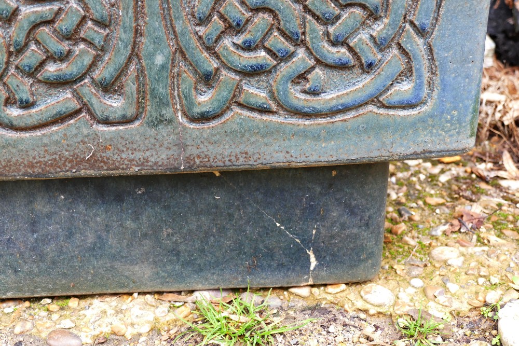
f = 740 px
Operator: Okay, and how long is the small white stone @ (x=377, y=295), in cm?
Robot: Somewhere around 3.0 cm.
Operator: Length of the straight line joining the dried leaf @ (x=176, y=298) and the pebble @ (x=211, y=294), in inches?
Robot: Best guess: 1.2 in.
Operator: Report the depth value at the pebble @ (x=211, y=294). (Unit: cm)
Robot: Somewhere near 65.1 cm.
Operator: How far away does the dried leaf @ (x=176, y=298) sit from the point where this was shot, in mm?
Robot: The dried leaf @ (x=176, y=298) sits about 649 mm away.
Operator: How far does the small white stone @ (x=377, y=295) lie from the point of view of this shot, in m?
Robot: It's roughly 0.642 m from the lens.
